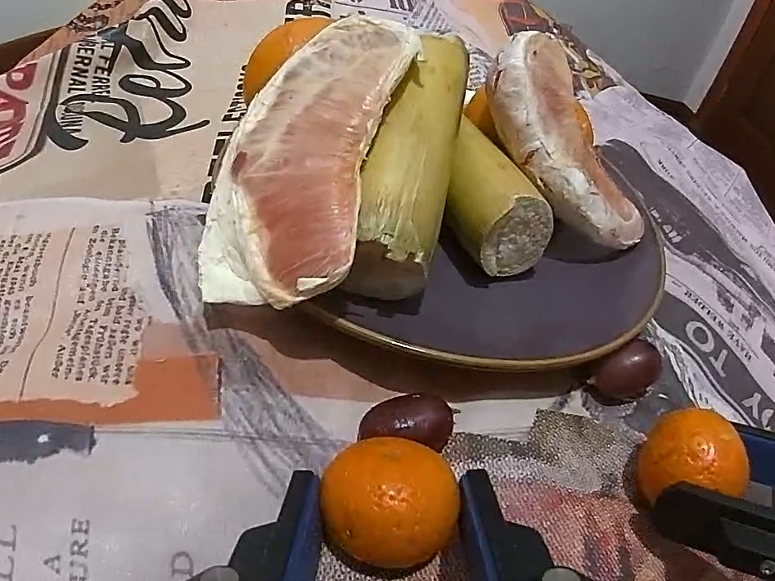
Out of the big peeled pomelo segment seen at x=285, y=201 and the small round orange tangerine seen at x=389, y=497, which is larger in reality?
the big peeled pomelo segment
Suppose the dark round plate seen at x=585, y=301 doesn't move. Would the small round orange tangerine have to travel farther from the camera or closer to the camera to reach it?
farther
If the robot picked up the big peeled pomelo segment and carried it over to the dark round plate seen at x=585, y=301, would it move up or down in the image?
down
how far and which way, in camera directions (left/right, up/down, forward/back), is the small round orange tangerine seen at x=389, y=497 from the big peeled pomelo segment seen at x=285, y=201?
right: 30 mm / down: 75 mm / back: 31 mm
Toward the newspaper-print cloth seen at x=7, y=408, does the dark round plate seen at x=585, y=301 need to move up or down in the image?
down
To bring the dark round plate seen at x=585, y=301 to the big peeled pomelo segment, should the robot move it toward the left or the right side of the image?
left
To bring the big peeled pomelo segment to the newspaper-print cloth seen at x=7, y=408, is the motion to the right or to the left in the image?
left
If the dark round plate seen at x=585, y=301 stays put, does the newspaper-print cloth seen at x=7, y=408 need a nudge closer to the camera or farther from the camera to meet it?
farther
